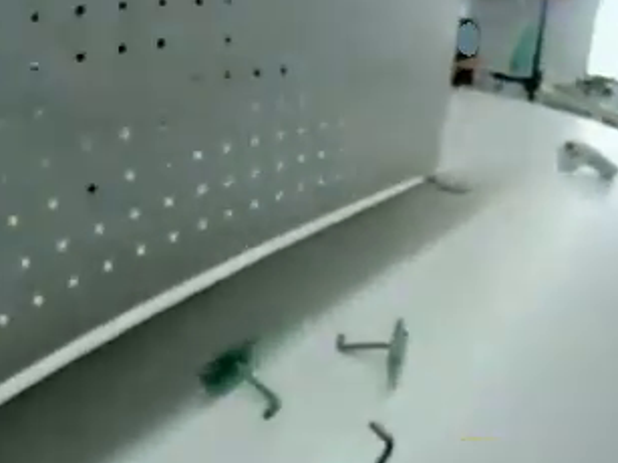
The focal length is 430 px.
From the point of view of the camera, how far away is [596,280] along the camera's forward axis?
0.339 metres

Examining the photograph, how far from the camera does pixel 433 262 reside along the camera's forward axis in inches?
14.11

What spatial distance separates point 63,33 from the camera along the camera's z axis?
0.181 meters

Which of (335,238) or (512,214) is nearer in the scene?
(335,238)

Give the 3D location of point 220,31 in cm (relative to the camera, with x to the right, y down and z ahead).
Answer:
(-6.2, -13.1, 25.6)

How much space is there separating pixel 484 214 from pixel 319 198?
0.202 m

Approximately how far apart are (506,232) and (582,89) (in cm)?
378.8

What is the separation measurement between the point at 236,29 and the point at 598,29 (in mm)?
5368

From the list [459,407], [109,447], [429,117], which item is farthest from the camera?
[429,117]

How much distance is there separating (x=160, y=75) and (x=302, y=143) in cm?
14.7

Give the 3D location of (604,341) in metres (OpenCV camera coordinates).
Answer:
(0.222, 0.078, 0.259)

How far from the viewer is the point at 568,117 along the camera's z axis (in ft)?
4.628

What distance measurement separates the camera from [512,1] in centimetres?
394.5

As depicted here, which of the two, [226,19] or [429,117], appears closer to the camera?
[226,19]

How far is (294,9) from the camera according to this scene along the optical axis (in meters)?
0.292

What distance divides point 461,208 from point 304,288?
24.8 centimetres

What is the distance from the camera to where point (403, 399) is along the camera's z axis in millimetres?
221

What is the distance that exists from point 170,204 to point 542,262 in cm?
33.1

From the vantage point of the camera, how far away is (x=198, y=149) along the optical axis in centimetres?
28.0

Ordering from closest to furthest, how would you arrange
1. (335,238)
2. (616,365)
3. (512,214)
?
(616,365) → (335,238) → (512,214)

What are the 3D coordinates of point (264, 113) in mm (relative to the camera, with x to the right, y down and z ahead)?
(-35, -88, 313)

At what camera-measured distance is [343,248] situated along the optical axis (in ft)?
1.240

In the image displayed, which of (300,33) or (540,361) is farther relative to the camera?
(300,33)
